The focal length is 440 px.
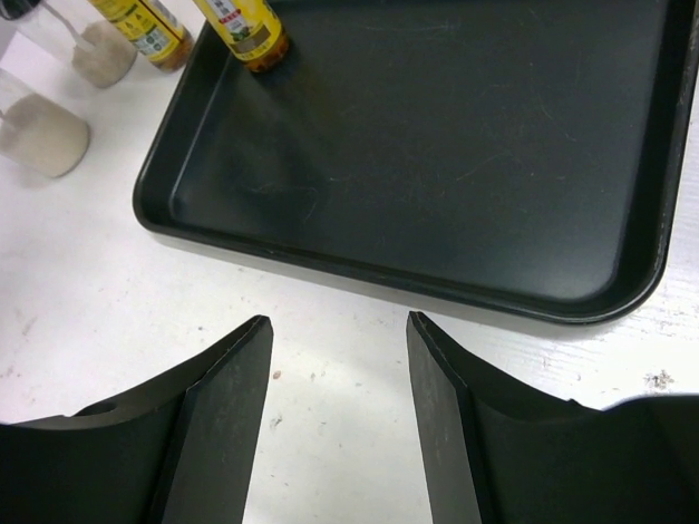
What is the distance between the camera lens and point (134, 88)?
417 mm

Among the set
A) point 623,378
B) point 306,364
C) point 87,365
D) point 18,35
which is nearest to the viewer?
point 623,378

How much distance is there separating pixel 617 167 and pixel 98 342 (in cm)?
36.7

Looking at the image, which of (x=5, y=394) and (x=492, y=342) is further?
(x=5, y=394)

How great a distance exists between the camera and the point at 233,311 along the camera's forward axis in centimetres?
29.5

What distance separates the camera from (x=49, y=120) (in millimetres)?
384

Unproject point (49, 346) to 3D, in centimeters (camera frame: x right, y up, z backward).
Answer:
(-24.4, -6.9, -35.4)

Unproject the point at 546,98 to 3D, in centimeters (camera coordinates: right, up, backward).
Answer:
(11.6, 9.6, -25.6)

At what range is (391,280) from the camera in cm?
23.6

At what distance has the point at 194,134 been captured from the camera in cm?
36.1

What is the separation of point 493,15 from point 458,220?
14.6 centimetres

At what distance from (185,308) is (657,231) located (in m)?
0.284

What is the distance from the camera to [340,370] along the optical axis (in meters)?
0.254

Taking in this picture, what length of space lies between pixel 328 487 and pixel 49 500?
213mm

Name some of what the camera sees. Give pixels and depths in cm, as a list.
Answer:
- stubby bottle (39, 135): 37.9 cm

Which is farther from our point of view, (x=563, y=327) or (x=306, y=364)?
(x=306, y=364)

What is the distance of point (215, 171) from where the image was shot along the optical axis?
0.341 metres

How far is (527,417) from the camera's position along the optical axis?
6.2 centimetres
